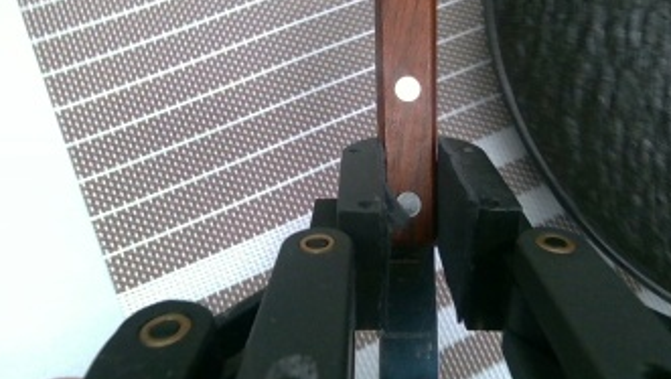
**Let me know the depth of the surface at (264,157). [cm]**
14.6 centimeters

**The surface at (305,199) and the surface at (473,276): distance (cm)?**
7.5 centimeters

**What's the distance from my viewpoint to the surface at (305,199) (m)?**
0.144 meters

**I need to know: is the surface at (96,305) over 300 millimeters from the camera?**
no

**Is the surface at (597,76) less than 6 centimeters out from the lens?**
no

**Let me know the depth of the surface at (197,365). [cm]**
5.6 centimeters

